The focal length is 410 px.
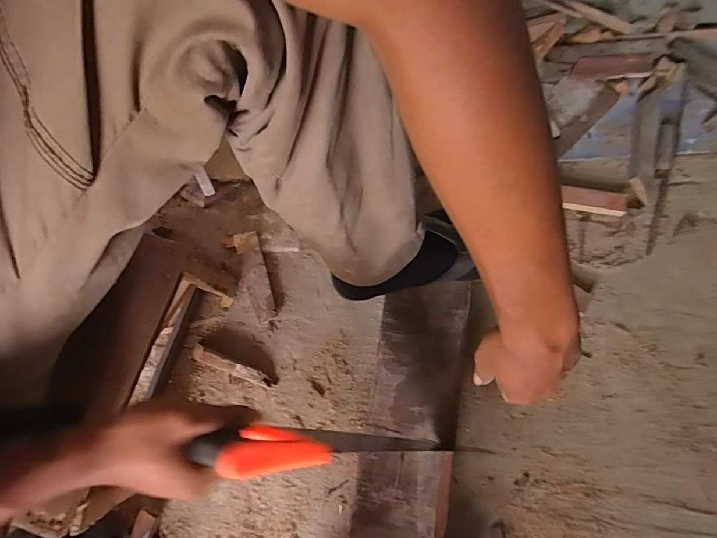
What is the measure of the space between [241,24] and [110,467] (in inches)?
11.61

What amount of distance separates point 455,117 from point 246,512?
63.4 cm

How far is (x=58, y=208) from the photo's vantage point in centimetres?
23.1

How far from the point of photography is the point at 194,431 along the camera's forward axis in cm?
30.2

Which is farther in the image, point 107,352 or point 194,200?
point 194,200

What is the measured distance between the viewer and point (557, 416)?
62.7 centimetres

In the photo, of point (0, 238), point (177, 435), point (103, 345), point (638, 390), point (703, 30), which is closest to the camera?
point (0, 238)

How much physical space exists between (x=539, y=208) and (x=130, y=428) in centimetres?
30.9

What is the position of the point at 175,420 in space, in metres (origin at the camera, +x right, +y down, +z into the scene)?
(-0.133, 0.110, 0.300)

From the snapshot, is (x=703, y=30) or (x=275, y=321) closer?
(x=275, y=321)

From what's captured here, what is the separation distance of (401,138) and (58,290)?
0.899ft

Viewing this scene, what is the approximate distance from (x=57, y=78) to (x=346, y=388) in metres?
0.544

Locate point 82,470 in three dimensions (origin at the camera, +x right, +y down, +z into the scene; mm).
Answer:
(-187, 137, 280)

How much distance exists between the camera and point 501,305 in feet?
0.910

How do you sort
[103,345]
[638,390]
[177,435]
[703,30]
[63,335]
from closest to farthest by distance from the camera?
[177,435] < [63,335] < [103,345] < [638,390] < [703,30]

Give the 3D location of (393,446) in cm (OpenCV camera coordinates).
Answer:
(4.6, 23.2, 53.9)

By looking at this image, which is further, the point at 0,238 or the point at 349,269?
the point at 349,269

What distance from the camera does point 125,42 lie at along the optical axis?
0.183 m

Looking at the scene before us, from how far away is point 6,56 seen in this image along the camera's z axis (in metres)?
0.185

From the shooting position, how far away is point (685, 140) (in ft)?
2.365

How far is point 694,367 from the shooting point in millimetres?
640

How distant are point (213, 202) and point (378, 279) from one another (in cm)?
37.3

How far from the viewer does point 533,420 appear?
626 millimetres
